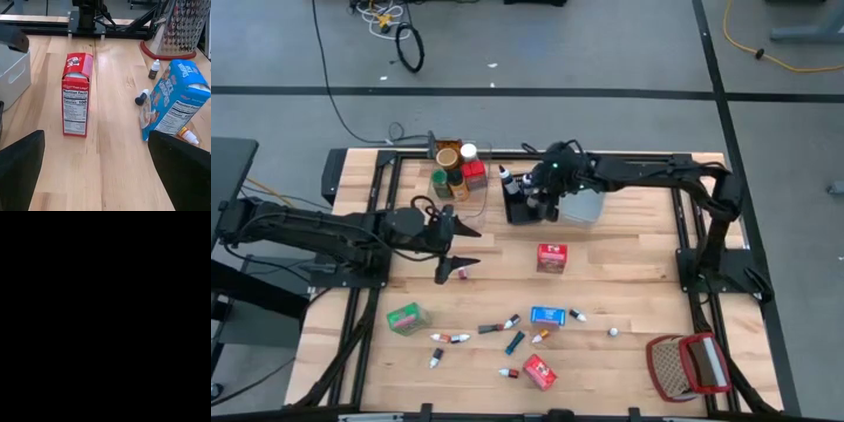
Prompt: Estimate depth: point (82, 191). Answer in mm. Return JSON.
Response: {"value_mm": 262}

Prompt: distance camera point (104, 30)
Answer in mm. Return JSON.
Response: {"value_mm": 624}

Prompt: Give me the depth of the red box located at (77, 94). Answer in mm. Return JSON.
Response: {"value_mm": 261}

Prompt: At what distance from the camera does the blue box located at (177, 96) appear in mm? Return JSON.
Response: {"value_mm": 260}

Prompt: Can you tell me whether point (56, 28) or point (153, 122) is closer to the camera? Return JSON.
Response: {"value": "point (153, 122)"}

Prompt: Pick the nearer of point (168, 63) and point (61, 160). Return JSON.
Response: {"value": "point (61, 160)"}

Prompt: Please report the distance between the lens and point (173, 44). Answer in mm. Return JSON.
Response: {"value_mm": 554}

